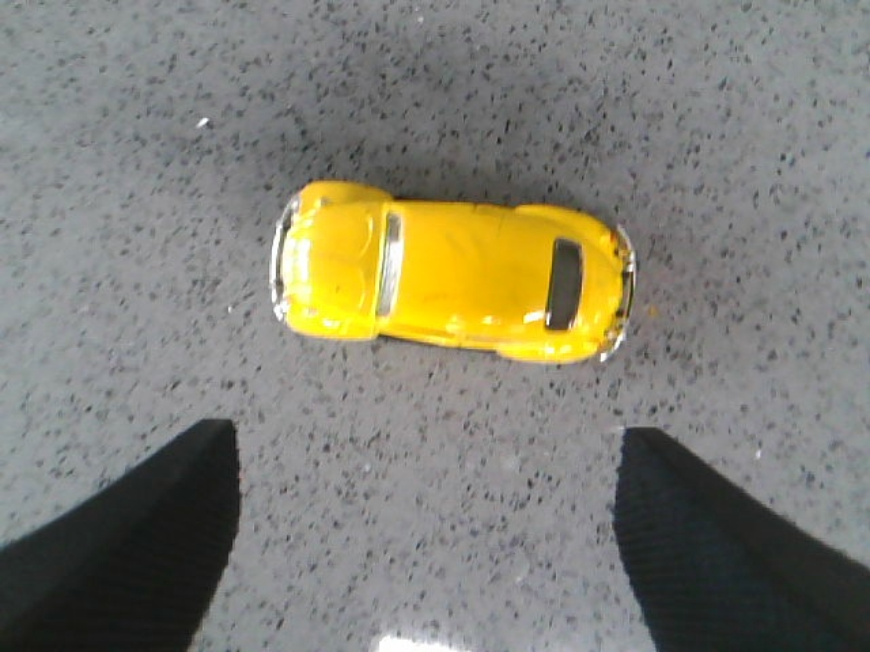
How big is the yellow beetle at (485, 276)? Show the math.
Actual span ≈ 11.0 cm
Opposite edges: (272, 252), (634, 293)
Span in pixels = √((634 − 272)² + (293 − 252)²) = 364 px
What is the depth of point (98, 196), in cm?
23.1
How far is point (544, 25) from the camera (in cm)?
21.9
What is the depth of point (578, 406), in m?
0.218
